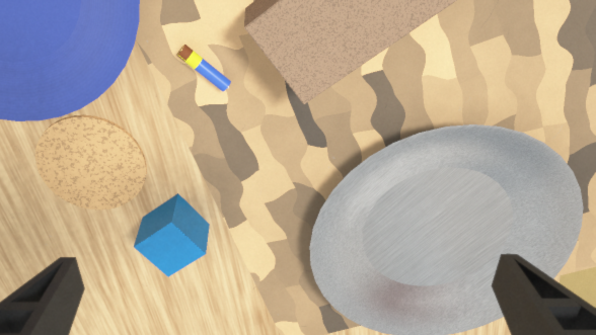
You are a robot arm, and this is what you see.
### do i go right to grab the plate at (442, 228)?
yep

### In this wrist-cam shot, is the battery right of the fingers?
nope

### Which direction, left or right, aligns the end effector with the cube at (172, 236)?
left

